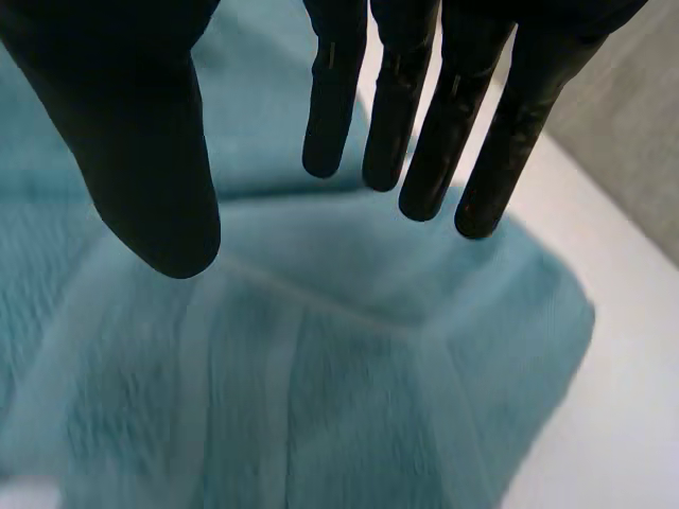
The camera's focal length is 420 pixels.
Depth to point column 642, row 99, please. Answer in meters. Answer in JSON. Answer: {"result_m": 0.493}
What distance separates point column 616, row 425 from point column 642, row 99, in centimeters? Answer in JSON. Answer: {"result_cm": 39.2}
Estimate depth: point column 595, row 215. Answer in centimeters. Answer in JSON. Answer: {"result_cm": 49.3}
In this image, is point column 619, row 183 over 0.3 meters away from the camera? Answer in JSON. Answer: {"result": true}
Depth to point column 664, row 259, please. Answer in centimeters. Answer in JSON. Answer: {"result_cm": 49.9}
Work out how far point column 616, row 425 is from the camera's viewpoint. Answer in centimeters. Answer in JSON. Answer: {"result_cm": 31.4}
